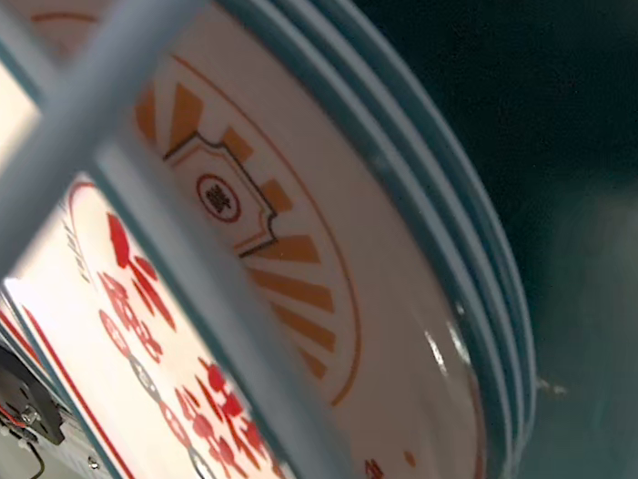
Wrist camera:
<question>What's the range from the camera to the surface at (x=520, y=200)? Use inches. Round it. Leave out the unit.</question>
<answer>5</answer>
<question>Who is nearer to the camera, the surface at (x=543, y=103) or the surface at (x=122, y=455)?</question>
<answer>surface at (x=543, y=103)</answer>
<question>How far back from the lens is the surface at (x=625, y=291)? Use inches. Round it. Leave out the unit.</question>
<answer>5</answer>
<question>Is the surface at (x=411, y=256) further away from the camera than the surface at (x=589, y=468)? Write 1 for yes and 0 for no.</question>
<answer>0</answer>
